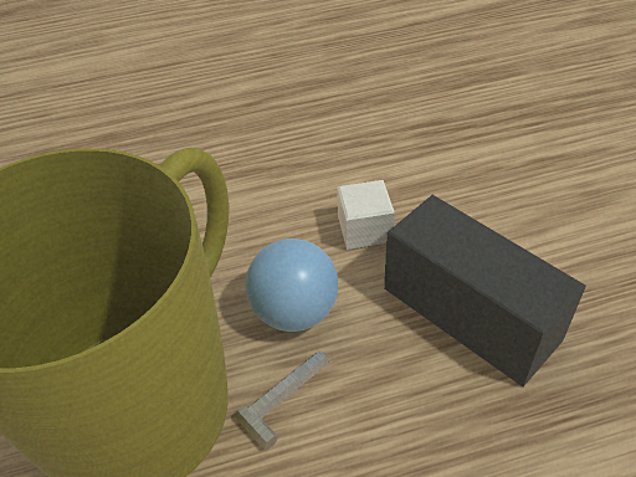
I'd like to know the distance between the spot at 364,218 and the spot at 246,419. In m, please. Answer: 0.114
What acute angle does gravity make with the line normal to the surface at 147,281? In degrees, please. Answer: 87
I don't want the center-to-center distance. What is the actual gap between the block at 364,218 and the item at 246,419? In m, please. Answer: 0.065
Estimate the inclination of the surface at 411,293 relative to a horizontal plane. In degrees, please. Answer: 90
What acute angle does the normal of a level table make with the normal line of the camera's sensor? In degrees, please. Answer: 42
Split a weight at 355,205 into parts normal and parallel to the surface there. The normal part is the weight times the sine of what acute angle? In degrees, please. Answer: 90
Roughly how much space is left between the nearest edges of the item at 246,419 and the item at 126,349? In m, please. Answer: 0.005
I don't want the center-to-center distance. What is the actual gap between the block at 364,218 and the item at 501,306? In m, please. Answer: 0.016
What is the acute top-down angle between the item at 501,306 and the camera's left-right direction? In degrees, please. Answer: 44
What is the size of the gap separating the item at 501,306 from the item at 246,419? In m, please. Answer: 0.049
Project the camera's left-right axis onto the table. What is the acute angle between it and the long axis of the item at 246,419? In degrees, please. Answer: 42
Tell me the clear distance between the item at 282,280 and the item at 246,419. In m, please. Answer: 0.011
